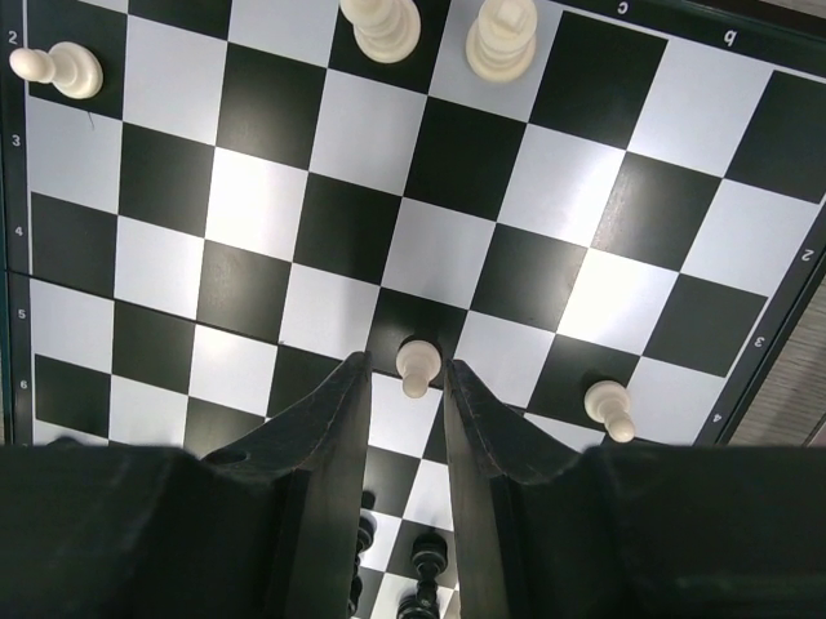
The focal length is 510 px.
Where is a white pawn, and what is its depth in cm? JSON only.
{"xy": [70, 67], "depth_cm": 15.0}
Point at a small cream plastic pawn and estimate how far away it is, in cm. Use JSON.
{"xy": [607, 399], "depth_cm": 17.4}
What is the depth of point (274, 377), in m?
0.190
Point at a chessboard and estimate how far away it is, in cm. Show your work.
Pixel: (271, 203)
Edges: (8, 309), (800, 309)
Size in the image = 800 - 8 = 792 px
Real size ≈ 28.5 cm
Depth = focal length * real size / size in the image = 510 * 28.5 / 792 = 18.4 cm
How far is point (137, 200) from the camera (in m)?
0.171
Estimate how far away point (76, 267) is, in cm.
18.2
